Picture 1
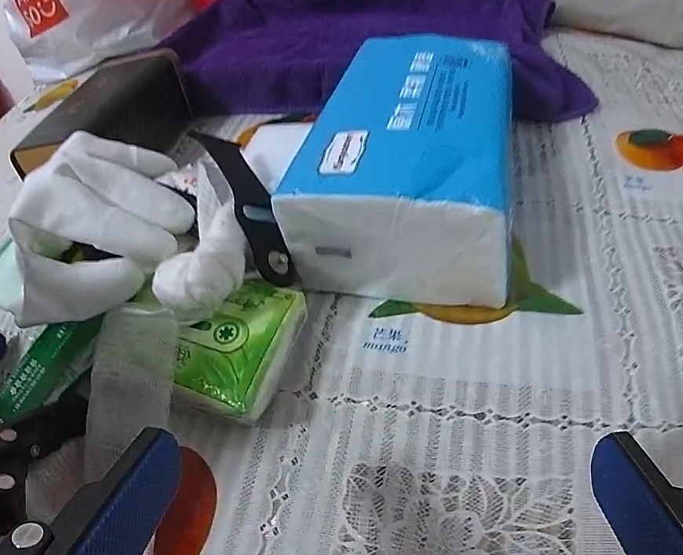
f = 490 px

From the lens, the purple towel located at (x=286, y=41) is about 17.0 inches away.
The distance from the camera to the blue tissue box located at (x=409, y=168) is 6.8 inches.
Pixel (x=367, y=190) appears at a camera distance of 6.7 inches.
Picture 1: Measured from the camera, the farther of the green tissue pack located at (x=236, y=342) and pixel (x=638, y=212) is pixel (x=638, y=212).
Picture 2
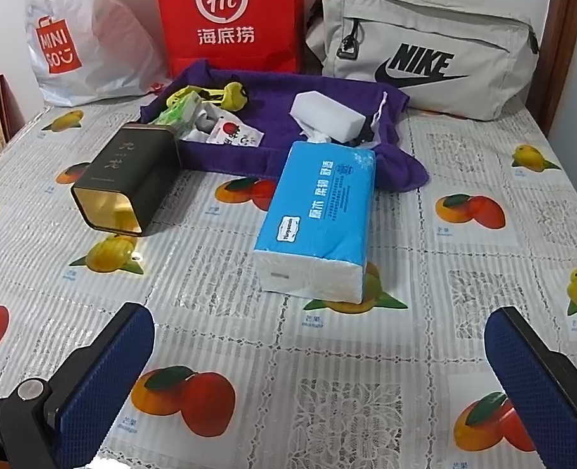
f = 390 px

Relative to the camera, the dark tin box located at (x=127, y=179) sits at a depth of 14.4 inches.
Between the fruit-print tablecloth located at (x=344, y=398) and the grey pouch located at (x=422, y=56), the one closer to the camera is the fruit-print tablecloth.
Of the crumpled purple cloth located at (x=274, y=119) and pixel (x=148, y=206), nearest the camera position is pixel (x=148, y=206).
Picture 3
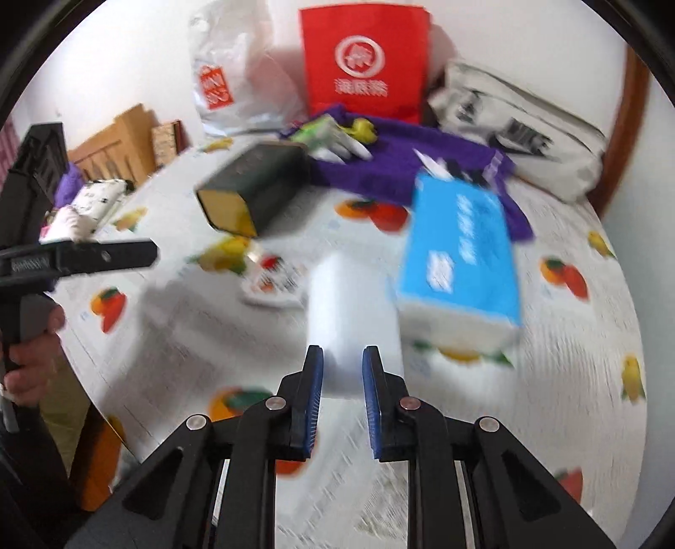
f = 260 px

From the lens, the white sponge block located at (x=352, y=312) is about 5.9 inches away.
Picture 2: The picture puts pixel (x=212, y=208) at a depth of 16.7 inches.
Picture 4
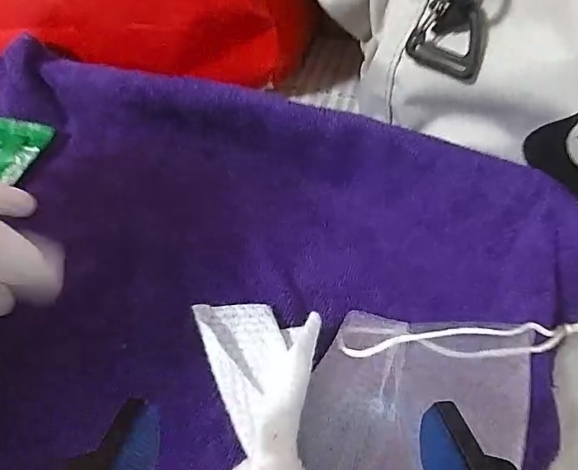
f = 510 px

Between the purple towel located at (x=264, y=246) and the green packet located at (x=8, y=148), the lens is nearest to the purple towel.
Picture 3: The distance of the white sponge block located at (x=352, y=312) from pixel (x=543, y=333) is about 7.4 inches.
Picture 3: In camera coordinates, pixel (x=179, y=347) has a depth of 7.5 inches.
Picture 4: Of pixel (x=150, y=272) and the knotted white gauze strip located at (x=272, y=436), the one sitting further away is pixel (x=150, y=272).
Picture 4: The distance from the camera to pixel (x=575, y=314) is 7.2 inches.
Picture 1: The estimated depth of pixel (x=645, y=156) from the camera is 9.7 inches.
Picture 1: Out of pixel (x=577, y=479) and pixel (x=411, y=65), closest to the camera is pixel (x=577, y=479).
